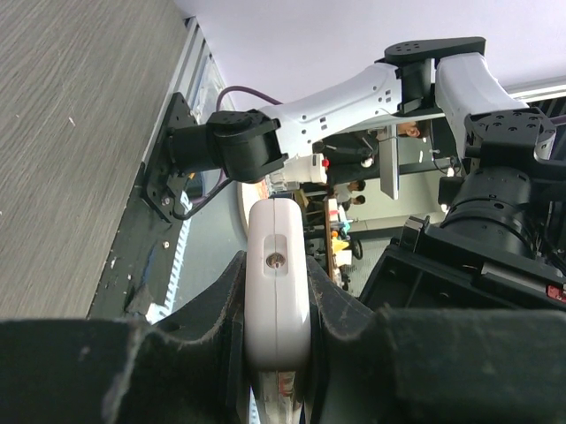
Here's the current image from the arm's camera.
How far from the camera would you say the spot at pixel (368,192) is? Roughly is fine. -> 423 cm
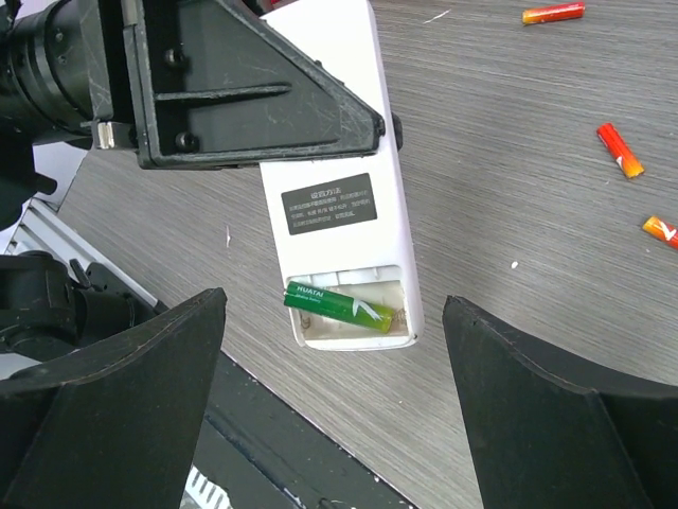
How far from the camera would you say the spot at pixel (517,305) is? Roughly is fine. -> 30 cm
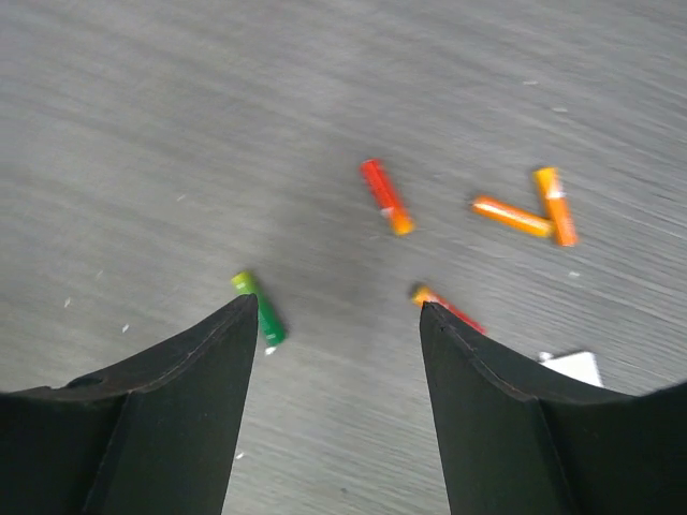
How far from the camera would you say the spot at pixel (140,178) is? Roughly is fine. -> 23 cm
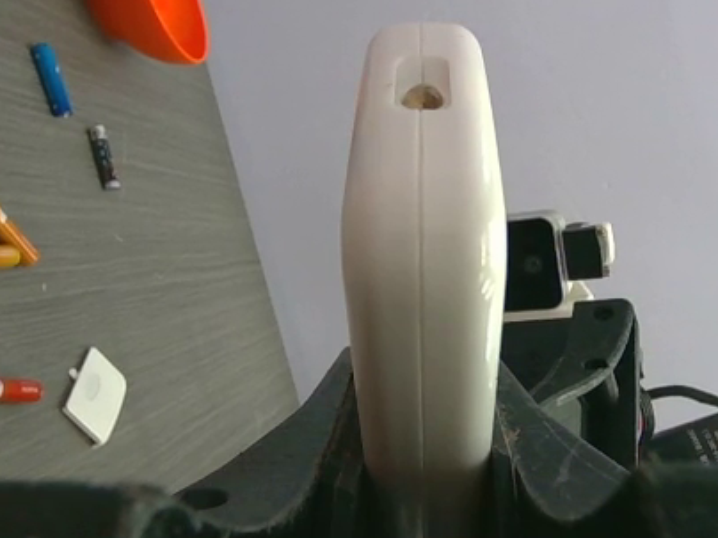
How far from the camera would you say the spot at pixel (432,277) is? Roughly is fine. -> 7 cm
